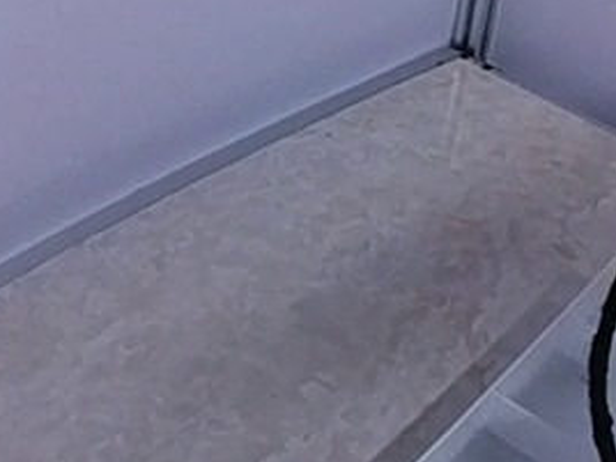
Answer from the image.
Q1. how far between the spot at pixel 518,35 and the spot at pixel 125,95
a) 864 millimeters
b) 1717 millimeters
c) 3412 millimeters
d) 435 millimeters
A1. d

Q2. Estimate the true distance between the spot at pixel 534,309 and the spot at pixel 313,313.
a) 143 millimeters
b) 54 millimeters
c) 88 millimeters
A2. a

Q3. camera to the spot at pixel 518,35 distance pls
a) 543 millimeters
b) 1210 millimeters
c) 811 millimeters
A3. c

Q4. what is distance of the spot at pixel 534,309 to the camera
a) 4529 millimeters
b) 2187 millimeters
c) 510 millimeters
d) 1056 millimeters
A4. c

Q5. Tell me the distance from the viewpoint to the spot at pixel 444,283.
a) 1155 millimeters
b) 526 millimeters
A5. b

